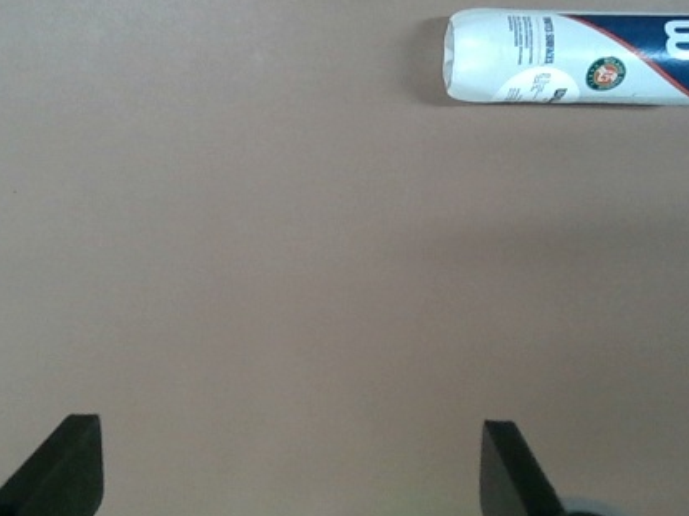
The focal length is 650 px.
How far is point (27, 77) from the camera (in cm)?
58.3
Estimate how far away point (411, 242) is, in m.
0.611
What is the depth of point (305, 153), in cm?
59.3
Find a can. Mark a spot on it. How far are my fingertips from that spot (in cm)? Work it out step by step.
Where the fingertips would meet: pixel (292, 457), depth ≈ 16.4 cm
Can: pixel (503, 55), depth ≈ 49.7 cm
Ahead = object depth − fingertip depth = 49.7 − 16.4 = 33.3 cm
Right of the fingertips ≈ 14.2 cm
Down from the fingertips ≈ -18.4 cm
Distance = √(ahead² + right² + down²) = √(33.3² + 14.2² + (-18.4)²) = 40.6 cm
